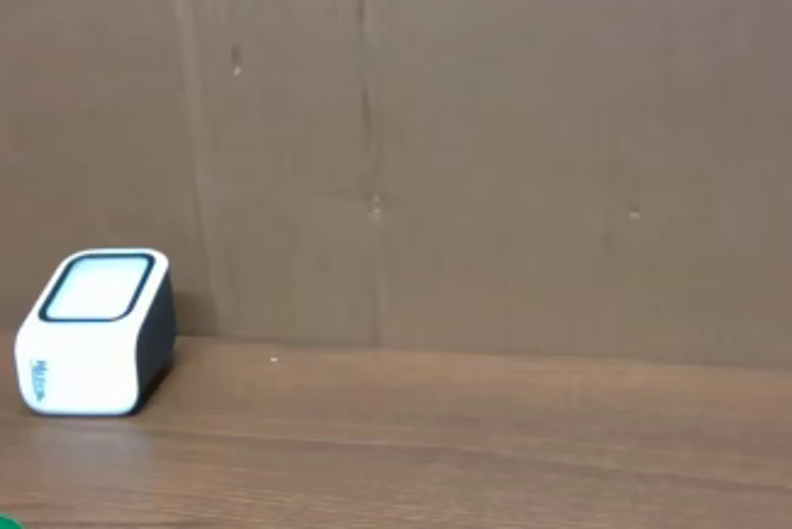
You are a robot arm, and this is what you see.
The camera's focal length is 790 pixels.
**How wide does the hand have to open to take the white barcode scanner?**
My estimate is 4.5 inches.

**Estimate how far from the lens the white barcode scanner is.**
That's 21.5 inches.

